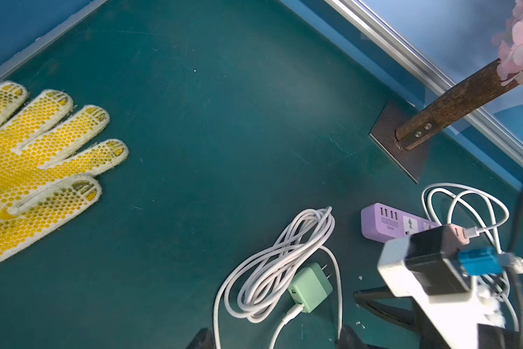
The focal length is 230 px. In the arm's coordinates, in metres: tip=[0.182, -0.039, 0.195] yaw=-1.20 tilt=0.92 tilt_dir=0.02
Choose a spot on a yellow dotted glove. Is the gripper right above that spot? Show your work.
Yellow dotted glove: pixel (17, 186)
Where the gripper would land: (205, 311)
Gap right in the picture ≈ -0.177 m
Gap up in the picture ≈ 0.101 m
Picture right, in the arm's axes = (cos(yaw), sin(yaw)) = (cos(-1.20), sin(-1.20)) = (0.362, -0.932)
Picture up, in the arm's axes = (-sin(yaw), cos(yaw)) = (0.932, 0.362)
Move = gap right × picture right + gap up × picture up = -0.177 × (0.362, -0.932) + 0.101 × (0.932, 0.362) = (0.030, 0.202) m
Goal = tip + move = (0.182, -0.039) + (0.030, 0.202) = (0.212, 0.163) m
Length of the move = √(0.030² + 0.202²) = 0.204 m
Lined up (within 0.02 m)? 0.204 ≥ 0.02, so no
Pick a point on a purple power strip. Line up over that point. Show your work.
Purple power strip: pixel (388, 223)
Where the gripper would land: (205, 311)
Gap right in the picture ≈ 0.262 m
Gap up in the picture ≈ 0.111 m
Picture right, in the arm's axes = (cos(yaw), sin(yaw)) = (cos(-1.20), sin(-1.20)) = (0.362, -0.932)
Picture up, in the arm's axes = (-sin(yaw), cos(yaw)) = (0.932, 0.362)
Move = gap right × picture right + gap up × picture up = 0.262 × (0.362, -0.932) + 0.111 × (0.932, 0.362) = (0.198, -0.204) m
Goal = tip + move = (0.182, -0.039) + (0.198, -0.204) = (0.380, -0.243) m
Length of the move = √(0.198² + (-0.204)²) = 0.284 m
Lined up before the move (within 0.02 m)? 0.284 ≥ 0.02, so no
